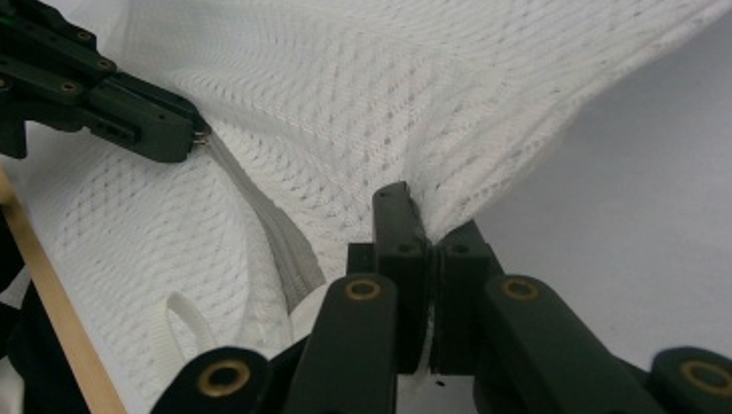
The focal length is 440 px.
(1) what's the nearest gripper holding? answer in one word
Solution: fabric
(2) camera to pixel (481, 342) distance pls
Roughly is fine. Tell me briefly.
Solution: The picture puts pixel (481, 342) at a depth of 74 mm.
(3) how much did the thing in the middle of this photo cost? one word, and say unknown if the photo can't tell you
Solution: unknown
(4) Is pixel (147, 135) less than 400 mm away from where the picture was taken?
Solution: yes
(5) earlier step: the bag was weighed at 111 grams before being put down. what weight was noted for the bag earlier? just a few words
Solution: 111 grams
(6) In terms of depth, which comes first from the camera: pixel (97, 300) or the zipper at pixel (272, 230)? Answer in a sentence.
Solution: Of pixel (97, 300) and the zipper at pixel (272, 230), the camera is closer to the zipper at pixel (272, 230).
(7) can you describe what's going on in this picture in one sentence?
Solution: two dark robot grippers are at a white mesh fabric item on a pale surface, with the closer one pinching its edge.
